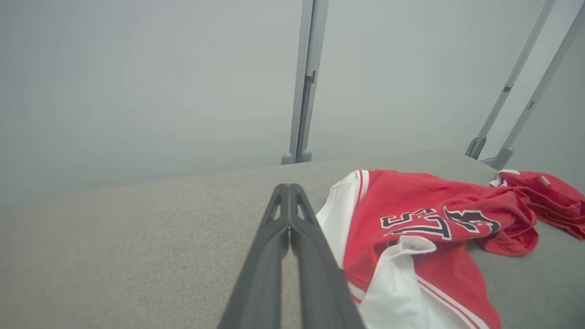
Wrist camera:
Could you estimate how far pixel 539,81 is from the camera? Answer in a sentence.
Pixel 539,81 is at a depth of 838 millimeters.

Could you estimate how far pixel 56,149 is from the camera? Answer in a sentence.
Pixel 56,149 is at a depth of 505 millimeters.

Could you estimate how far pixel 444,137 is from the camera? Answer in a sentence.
Pixel 444,137 is at a depth of 1011 millimeters.

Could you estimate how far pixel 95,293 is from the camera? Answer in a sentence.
Pixel 95,293 is at a depth of 204 millimeters.

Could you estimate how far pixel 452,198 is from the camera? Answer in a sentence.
Pixel 452,198 is at a depth of 292 millimeters.

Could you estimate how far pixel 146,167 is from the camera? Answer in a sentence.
Pixel 146,167 is at a depth of 610 millimeters.

